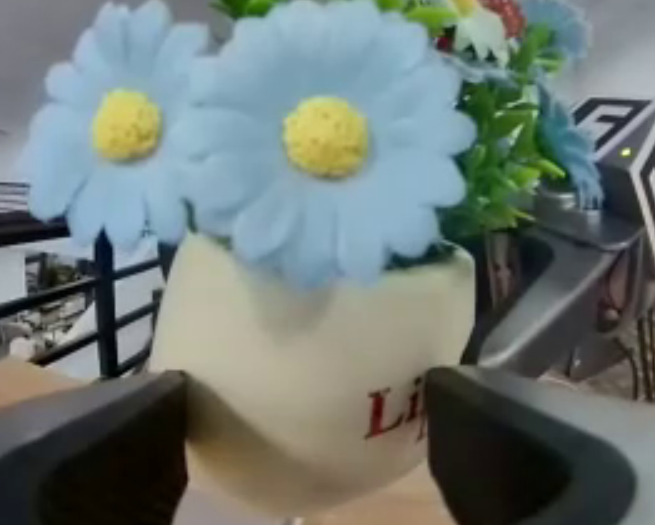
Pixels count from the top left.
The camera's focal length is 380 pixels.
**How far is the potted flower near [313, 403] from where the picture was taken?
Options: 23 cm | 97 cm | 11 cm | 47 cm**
11 cm

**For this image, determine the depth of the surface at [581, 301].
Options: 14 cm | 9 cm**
14 cm

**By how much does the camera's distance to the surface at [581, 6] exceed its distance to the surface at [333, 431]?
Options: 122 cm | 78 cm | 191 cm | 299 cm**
299 cm

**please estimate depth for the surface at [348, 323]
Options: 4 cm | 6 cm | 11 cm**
11 cm

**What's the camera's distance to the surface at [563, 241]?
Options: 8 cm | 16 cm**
16 cm

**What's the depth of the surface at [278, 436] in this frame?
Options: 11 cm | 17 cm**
11 cm

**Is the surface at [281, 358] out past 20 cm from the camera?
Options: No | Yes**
No

